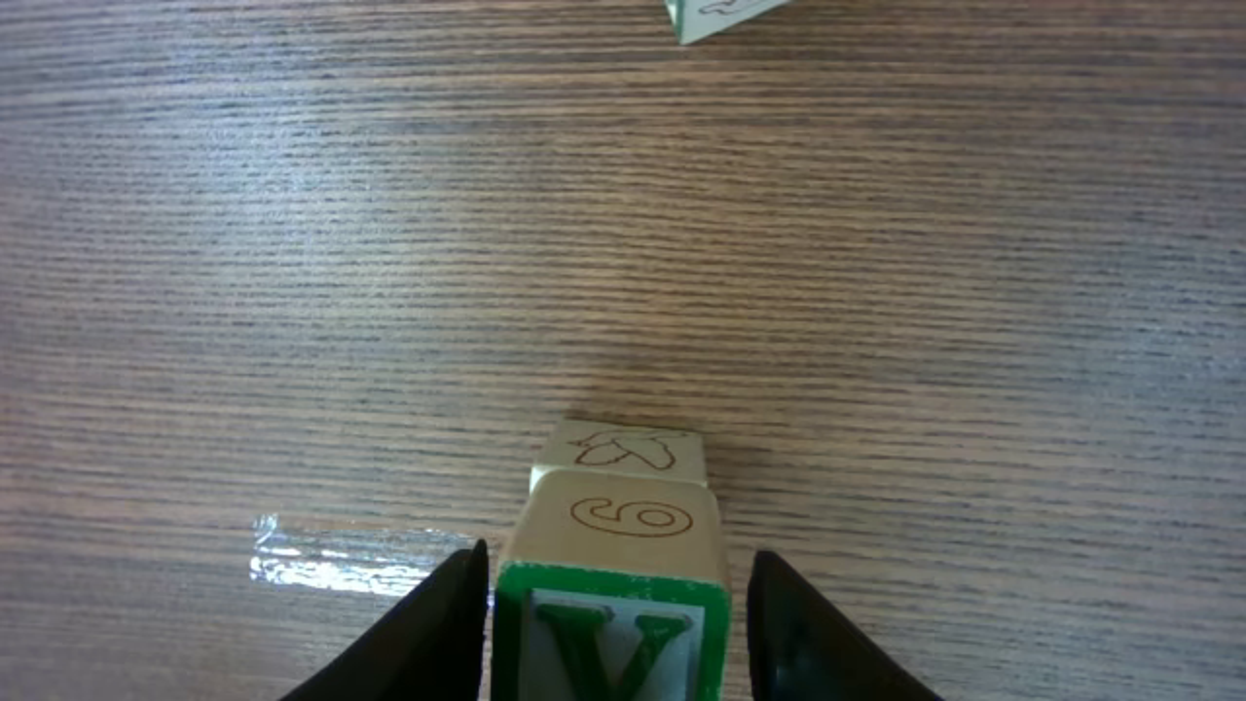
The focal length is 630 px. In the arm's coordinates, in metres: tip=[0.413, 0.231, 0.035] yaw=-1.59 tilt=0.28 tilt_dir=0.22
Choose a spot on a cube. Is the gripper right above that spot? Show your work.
Cube: at (612, 614)
Where the gripper would land: (615, 580)
Gap right in the picture ≈ 0.001 m
Gap up in the picture ≈ 0.004 m
Picture right, in the arm's axes = (cos(yaw), sin(yaw)) = (cos(-1.59), sin(-1.59)) = (-0.019, -1.000)
Picture up, in the arm's axes = (-sin(yaw), cos(yaw)) = (1.000, -0.019)
Move = gap right × picture right + gap up × picture up = 0.001 × (-0.019, -1.000) + 0.004 × (1.000, -0.019) = (0.004, -0.001) m
New position = tip + move = (0.413, 0.231) + (0.004, -0.001) = (0.417, 0.230) m
Distance to move = √(0.004² + (-0.001)²) = 0.004 m
Lined up (within 0.02 m)? 0.004 < 0.02, so yes
